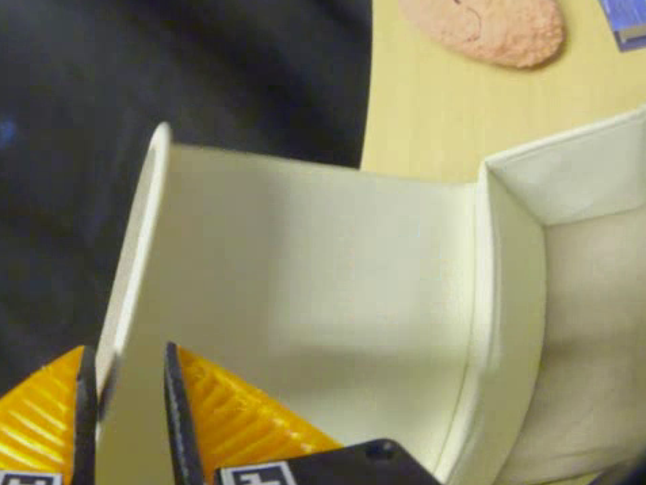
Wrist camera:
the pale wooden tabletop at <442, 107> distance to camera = 43 cm.
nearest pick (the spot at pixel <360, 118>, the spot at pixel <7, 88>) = The spot at pixel <7, 88>.
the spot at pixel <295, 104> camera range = 55 cm.
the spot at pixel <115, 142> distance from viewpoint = 42 cm.
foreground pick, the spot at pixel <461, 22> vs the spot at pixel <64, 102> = The spot at pixel <461, 22>.
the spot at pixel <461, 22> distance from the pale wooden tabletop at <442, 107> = 12 cm.
